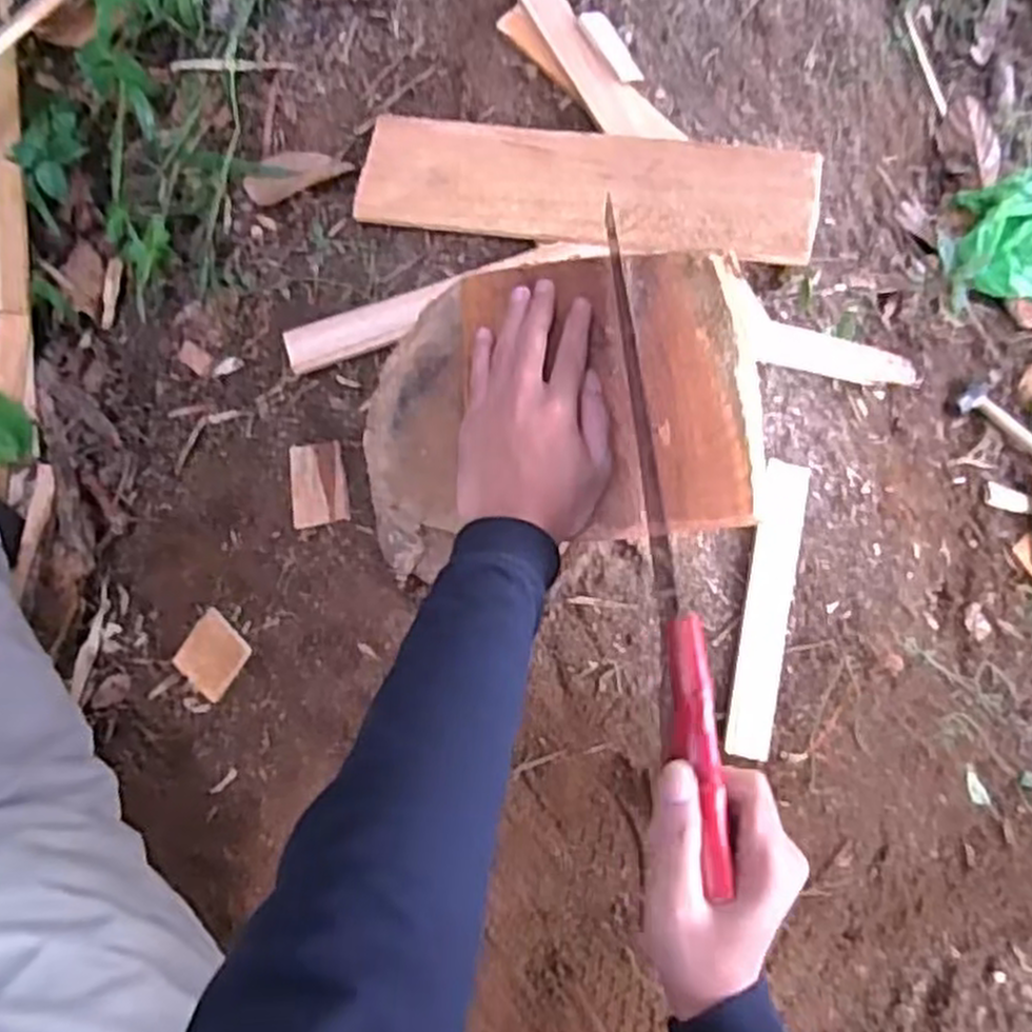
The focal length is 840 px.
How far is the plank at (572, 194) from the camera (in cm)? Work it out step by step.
Opposite edges: (360, 173), (819, 211)
Actual size ≈ 40.3 cm
Size in the image = √((819 - 360)² + (211 - 173)²) = 461 px
Depth = focal length · actual size / size in the image = 840 · 40.3 / 461 = 73.4 cm
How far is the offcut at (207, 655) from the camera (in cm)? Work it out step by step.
Opposite edges: (236, 630), (193, 691)
Actual size ≈ 6.4 cm
Size in the image = √((236 - 193)² + (691 - 630)²) = 75 px
Depth = focal length · actual size / size in the image = 840 · 6.4 / 75 = 71.7 cm
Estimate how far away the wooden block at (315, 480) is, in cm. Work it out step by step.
Opposite edges: (319, 443), (319, 527)
Actual size ≈ 7.1 cm
Size in the image = 527 - 443 = 84 px
Depth = focal length · actual size / size in the image = 840 · 7.1 / 84 = 71.0 cm
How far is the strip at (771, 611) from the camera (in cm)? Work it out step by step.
Opposite edges: (789, 463), (745, 760)
Actual size ≈ 24.9 cm
Size in the image = √((789 - 745)² + (760 - 463)²) = 300 px
Depth = focal length · actual size / size in the image = 840 · 24.9 / 300 = 69.7 cm
